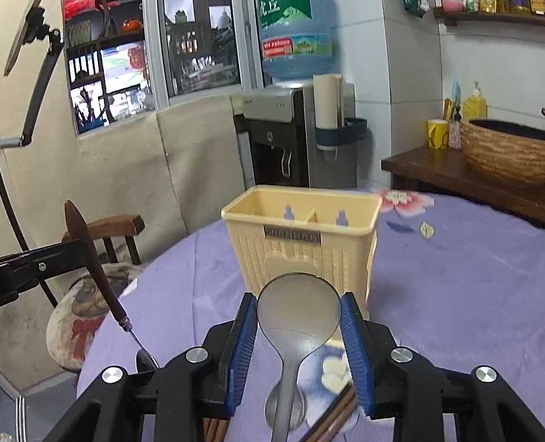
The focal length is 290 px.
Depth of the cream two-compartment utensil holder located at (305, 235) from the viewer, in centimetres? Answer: 24.0
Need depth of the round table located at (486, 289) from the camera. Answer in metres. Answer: 0.308
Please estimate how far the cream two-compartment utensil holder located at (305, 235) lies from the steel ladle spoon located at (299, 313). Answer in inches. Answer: 4.8
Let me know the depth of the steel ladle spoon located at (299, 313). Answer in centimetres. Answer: 12.2
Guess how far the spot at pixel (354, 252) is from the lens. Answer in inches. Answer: 8.8
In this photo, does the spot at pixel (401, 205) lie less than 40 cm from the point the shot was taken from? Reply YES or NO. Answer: NO
